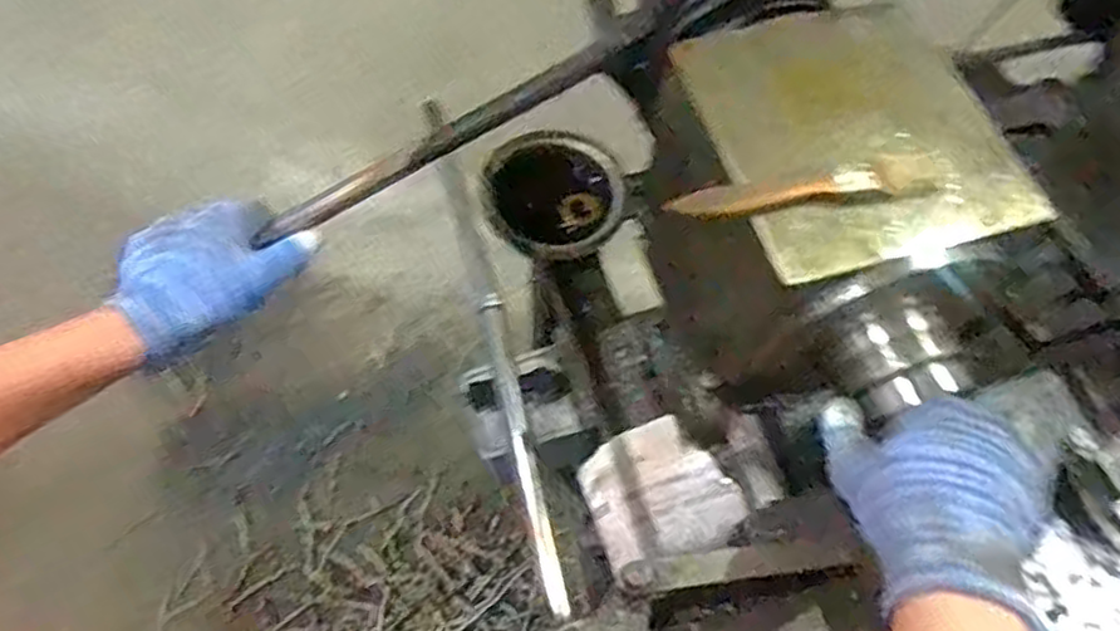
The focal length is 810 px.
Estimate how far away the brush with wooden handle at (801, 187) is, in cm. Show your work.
Edge pixels: (662, 208), (930, 177)
Actual size ≈ 14.0 cm
Size in pixels = √((930 - 662)² + (208 - 177)²) = 270 px
Distance = focal length × actual size / size in pixels = 810 × 14.0 / 270 = 42.0 cm
